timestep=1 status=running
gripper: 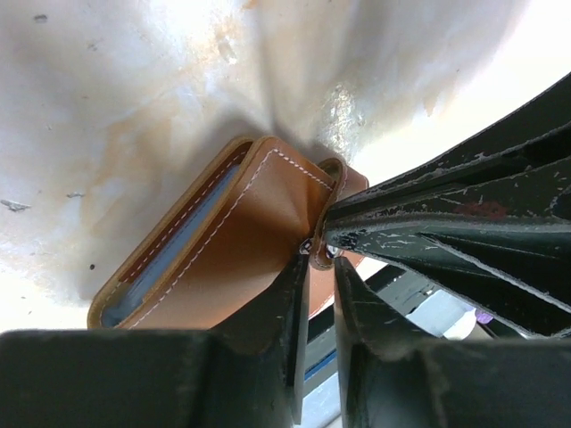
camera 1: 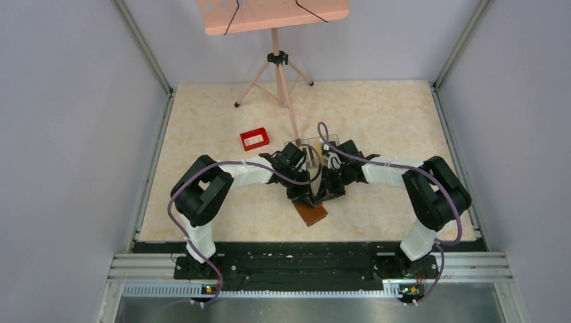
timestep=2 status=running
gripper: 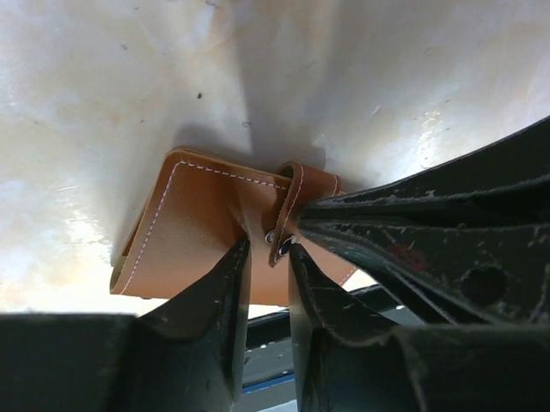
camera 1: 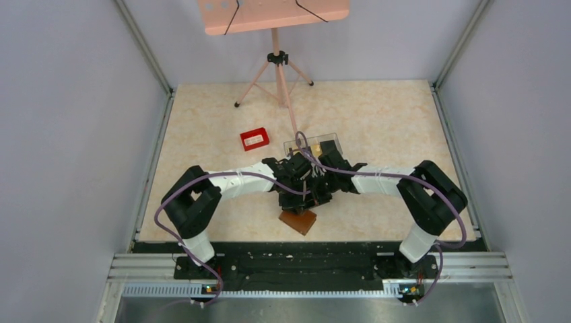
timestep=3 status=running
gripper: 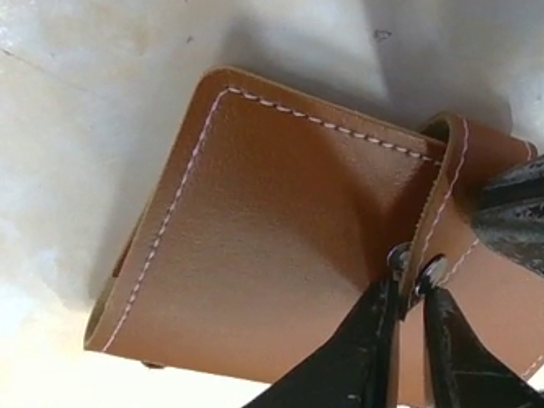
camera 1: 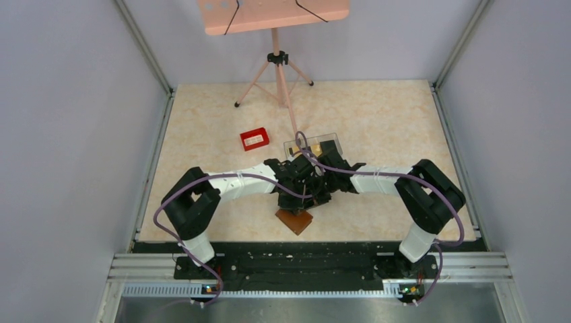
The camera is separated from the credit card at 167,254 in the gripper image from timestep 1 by 11.7 cm.
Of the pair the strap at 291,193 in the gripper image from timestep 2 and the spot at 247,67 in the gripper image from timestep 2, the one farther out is the strap at 291,193 in the gripper image from timestep 2.
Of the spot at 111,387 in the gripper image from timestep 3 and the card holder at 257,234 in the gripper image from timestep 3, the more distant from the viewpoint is the spot at 111,387 in the gripper image from timestep 3.
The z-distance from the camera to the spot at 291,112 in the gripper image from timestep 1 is 11.5 cm.
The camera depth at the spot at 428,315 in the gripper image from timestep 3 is 12.8 cm.
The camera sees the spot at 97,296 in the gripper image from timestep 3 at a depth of 16.7 cm.
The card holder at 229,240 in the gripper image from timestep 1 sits 12.0 cm from the camera.
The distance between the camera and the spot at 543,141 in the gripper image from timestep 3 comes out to 14.4 cm.
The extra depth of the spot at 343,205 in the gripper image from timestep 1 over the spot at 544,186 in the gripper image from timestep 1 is 5.0 cm.
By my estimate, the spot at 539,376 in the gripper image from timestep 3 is 20.1 cm from the camera.
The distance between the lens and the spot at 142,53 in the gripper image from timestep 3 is 12.8 cm.
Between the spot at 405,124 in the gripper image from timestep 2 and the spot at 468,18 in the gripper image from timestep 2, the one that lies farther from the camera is the spot at 405,124 in the gripper image from timestep 2.
